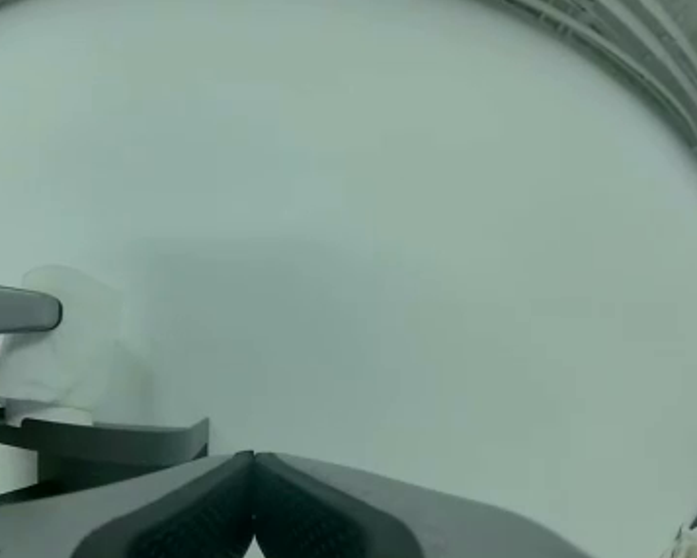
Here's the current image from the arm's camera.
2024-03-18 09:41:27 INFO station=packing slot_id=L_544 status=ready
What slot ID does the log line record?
L_544
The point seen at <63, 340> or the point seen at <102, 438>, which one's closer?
the point seen at <102, 438>
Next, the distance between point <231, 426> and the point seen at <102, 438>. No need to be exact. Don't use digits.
twelve centimetres
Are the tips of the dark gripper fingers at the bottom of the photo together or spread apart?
Together
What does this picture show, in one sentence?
A close view of a mostly bare, pale greenish surface, with dark gripper fingers at the bottom and a grey object and some whitish, translucent material at the left edge.
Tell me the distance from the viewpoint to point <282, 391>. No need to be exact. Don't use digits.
twenty-four centimetres
